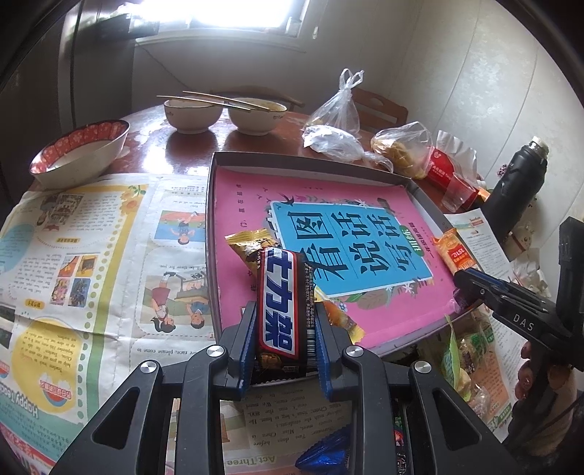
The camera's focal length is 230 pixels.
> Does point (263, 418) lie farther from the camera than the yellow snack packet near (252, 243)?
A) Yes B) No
B)
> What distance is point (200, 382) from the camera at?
6 centimetres
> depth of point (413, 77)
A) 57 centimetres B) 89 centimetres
B)
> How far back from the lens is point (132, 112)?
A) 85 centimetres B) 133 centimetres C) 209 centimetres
A)
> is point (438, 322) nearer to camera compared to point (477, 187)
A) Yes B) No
A)
